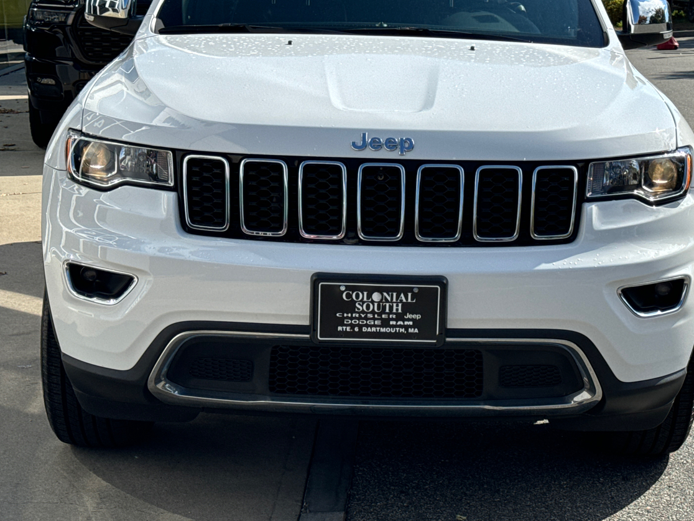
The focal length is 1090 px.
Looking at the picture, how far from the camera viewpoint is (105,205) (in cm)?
295

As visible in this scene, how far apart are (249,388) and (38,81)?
6.33 metres

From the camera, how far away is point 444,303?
280cm

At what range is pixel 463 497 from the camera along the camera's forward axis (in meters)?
3.34

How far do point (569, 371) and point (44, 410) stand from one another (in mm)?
1973

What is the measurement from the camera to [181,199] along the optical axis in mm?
2895

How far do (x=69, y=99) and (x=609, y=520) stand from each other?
649 centimetres

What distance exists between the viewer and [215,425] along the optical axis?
12.7 feet

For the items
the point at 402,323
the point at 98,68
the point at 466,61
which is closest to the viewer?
the point at 402,323

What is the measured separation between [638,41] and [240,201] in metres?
2.27

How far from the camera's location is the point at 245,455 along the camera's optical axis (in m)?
3.60

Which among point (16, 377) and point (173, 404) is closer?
point (173, 404)

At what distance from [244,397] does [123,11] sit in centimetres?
199

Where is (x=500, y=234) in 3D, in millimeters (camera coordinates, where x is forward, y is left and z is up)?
(2885, -409, 68)

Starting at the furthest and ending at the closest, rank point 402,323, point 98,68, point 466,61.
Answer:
1. point 98,68
2. point 466,61
3. point 402,323

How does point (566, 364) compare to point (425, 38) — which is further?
point (425, 38)

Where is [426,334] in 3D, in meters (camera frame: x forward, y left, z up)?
(2.82, -0.21, -0.19)

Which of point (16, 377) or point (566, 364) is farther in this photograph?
point (16, 377)

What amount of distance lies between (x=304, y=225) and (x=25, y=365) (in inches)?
76.1

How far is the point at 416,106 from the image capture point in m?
2.96

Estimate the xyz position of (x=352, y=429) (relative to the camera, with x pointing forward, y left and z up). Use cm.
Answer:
(385, -2, -59)

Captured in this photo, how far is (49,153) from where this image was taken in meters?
3.27

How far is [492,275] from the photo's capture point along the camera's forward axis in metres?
2.79
